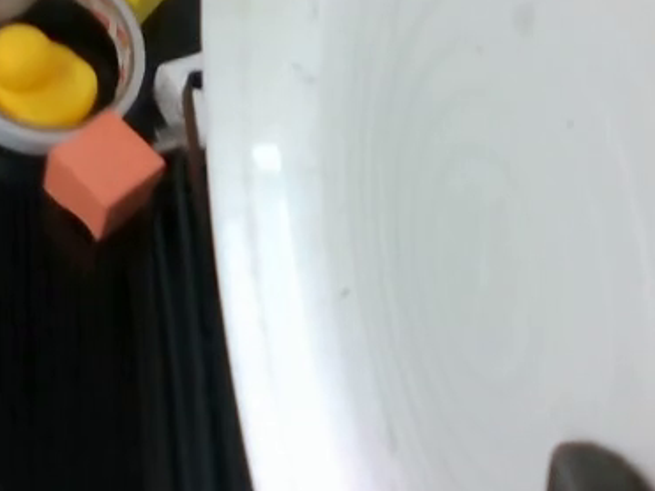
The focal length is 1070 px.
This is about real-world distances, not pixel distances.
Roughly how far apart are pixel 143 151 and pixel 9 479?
146 millimetres

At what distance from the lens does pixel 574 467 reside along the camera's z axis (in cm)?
11.0

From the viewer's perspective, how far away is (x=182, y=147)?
487 millimetres

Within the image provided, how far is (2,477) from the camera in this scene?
416 mm

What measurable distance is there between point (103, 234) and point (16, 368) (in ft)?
0.23

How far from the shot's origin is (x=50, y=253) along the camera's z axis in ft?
1.50

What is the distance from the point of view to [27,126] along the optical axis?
0.46 metres

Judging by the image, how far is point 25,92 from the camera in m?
0.46

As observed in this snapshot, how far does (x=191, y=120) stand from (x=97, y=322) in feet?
0.33

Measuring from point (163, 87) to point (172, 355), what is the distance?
0.13m

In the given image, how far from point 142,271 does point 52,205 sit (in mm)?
50

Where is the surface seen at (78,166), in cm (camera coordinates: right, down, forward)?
(-10.5, -3.3, 44.5)

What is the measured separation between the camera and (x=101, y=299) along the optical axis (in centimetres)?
45.7

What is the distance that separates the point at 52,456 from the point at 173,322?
0.243 ft

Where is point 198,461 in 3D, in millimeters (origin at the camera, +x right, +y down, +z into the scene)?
(-52, 88, 432)

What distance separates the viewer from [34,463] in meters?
0.42

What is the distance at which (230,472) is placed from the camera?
433 mm

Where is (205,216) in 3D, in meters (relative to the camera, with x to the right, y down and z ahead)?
(-0.054, -0.013, 0.472)
